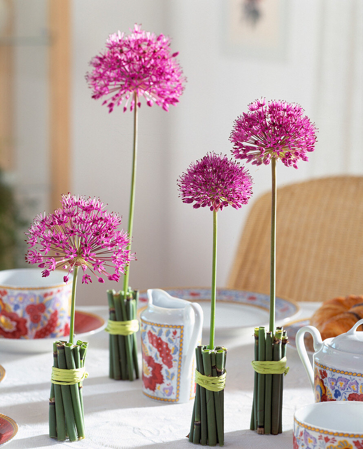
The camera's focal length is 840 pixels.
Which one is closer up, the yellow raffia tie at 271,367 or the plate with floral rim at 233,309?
The yellow raffia tie.
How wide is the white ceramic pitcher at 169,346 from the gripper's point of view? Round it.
~6 cm.
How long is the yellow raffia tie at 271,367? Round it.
~3 cm.
